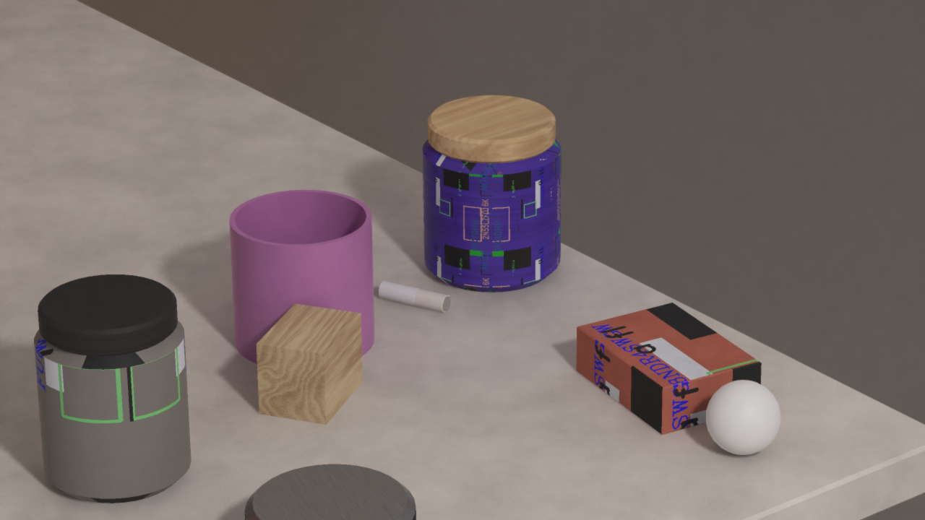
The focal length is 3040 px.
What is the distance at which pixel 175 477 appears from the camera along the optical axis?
62.53 inches

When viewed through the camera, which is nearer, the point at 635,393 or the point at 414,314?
the point at 635,393

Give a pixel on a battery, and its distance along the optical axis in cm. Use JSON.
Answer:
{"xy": [414, 296], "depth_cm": 179.1}

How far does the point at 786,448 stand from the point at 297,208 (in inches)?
12.94

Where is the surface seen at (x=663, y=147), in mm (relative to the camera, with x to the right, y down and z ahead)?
(255, -143, 3868)

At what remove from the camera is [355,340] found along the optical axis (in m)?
1.686

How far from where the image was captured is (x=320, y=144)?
2.031 m

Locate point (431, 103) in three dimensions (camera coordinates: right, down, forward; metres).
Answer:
(-0.041, -0.207, 4.016)

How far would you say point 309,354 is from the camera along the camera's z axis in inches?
64.79

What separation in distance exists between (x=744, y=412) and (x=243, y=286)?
0.994 feet

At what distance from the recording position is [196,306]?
70.87 inches

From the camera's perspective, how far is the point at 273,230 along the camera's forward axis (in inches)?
69.47

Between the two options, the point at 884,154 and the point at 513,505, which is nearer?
the point at 513,505

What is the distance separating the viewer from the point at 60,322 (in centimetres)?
154.7

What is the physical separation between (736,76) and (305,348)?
8.228 feet

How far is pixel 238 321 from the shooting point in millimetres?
1734

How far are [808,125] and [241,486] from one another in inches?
95.31
